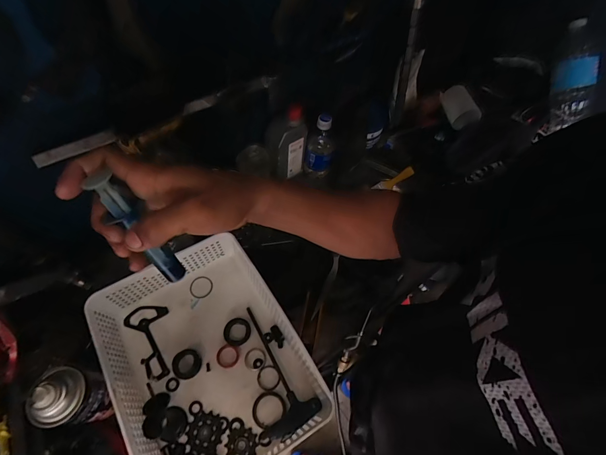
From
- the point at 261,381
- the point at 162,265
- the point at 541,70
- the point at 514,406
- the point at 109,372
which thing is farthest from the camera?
the point at 541,70

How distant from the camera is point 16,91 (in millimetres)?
361

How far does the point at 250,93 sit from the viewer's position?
55.7cm

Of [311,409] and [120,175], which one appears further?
[311,409]

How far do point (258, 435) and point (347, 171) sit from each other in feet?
1.765

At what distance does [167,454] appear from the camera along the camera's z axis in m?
0.450

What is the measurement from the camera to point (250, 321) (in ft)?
1.798

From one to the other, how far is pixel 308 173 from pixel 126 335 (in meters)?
0.501

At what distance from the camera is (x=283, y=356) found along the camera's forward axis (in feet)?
1.725

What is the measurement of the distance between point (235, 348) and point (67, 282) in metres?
0.335

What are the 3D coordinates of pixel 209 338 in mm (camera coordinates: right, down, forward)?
(-156, 184, 529)

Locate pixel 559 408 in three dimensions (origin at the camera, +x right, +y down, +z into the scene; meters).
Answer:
(0.149, 0.106, 0.186)

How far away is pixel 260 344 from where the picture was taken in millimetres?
531

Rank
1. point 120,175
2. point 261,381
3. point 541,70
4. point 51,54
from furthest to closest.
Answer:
point 541,70 > point 261,381 > point 51,54 > point 120,175

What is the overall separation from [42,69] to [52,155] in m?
0.118

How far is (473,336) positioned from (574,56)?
32.73 inches

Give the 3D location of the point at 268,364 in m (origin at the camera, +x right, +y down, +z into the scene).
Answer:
(-0.055, 0.222, 0.519)

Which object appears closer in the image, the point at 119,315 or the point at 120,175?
the point at 120,175

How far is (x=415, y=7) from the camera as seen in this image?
606 mm

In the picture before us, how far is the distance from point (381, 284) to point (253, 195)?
15.63 inches

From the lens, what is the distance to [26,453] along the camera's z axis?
1.350 feet

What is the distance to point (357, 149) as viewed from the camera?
2.318 ft

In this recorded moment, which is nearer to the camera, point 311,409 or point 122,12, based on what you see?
point 122,12
